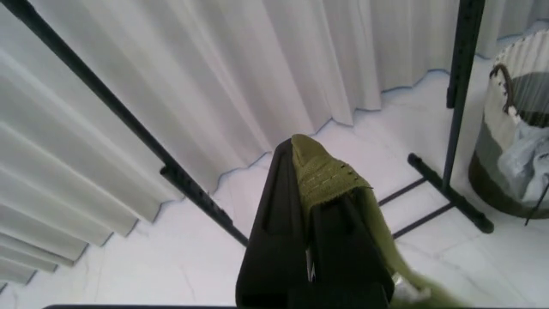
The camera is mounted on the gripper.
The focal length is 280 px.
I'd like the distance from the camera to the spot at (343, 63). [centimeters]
124.7 cm

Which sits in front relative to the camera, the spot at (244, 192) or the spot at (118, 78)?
the spot at (118, 78)

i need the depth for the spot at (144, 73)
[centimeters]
106.2 cm

